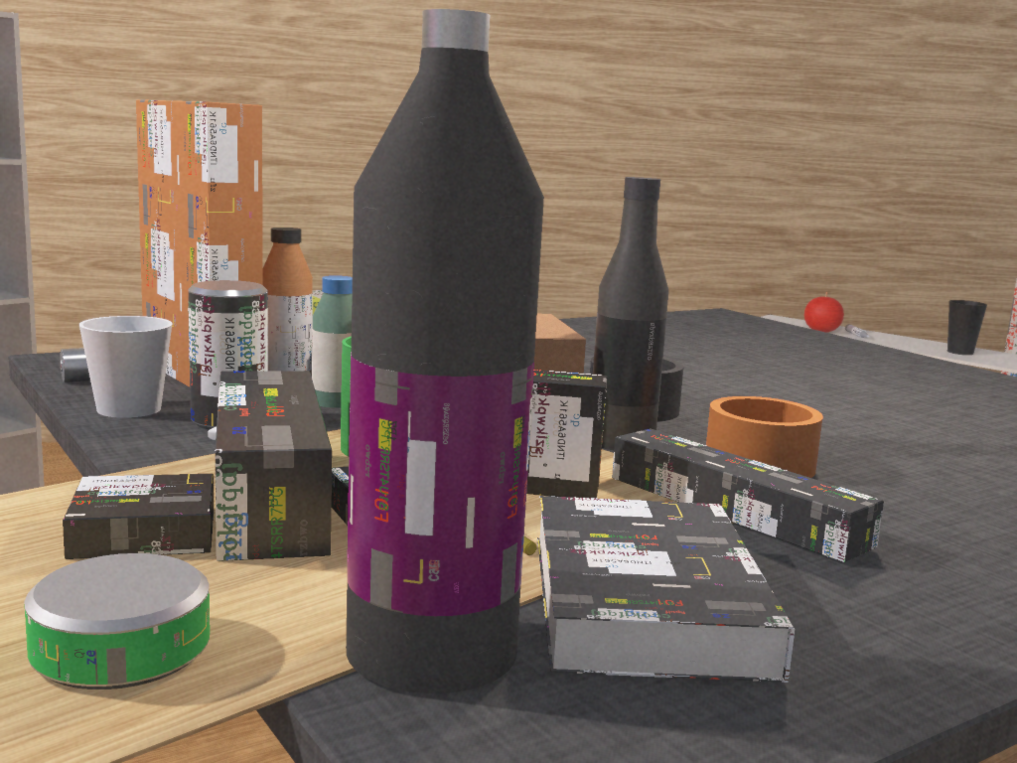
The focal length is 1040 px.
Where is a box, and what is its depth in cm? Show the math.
Pixel: (271, 468)
Endpoints: (215, 465), (331, 465)
Size in the image = 331 - 215 = 116 px
Physical size ≈ 6.8 cm
Depth = focal length * physical size / size in the image = 1040 * 6.8 / 116 = 61.0 cm
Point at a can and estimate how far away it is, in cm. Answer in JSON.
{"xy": [117, 621], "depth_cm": 47.5}
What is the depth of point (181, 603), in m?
0.496
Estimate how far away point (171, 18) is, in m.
2.993
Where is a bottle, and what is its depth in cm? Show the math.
Pixel: (633, 317)
Endpoints: (597, 310), (666, 316)
Size in the image = sqrt((666 - 597)^2 + (316 - 310)^2) = 69 px
Physical size ≈ 5.9 cm
Depth = focal length * physical size / size in the image = 1040 * 5.9 / 69 = 88.9 cm
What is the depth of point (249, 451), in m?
0.616
